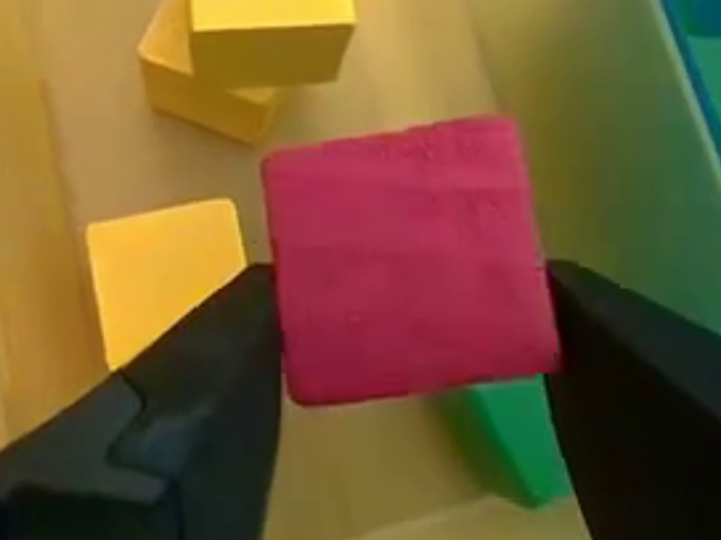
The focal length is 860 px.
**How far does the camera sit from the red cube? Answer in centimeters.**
9.1 centimetres

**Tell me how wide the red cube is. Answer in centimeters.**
2.9 centimetres

